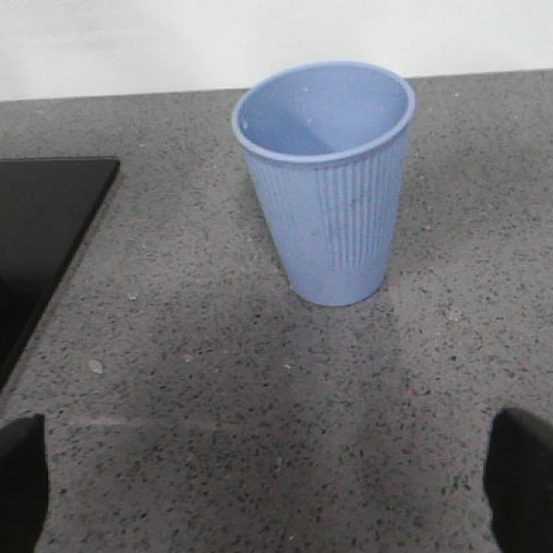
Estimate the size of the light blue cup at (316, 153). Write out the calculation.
Real size: about 11.7 cm
Endpoints: (295, 290), (331, 62)
Size in pixels = sqrt((331 - 295)^2 + (290 - 62)^2) = 231 px
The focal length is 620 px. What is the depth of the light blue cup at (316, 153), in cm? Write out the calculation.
Distance = focal length * real size / size in pixels = 620 * 11.7 / 231 = 31.4 cm
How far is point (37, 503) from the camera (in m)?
0.095
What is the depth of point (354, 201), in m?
0.269
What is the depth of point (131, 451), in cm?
29.1
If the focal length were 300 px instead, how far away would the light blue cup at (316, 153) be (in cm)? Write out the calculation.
Distance = focal length * real size / size in pixels = 300 * 11.7 / 231 = 15.2 cm
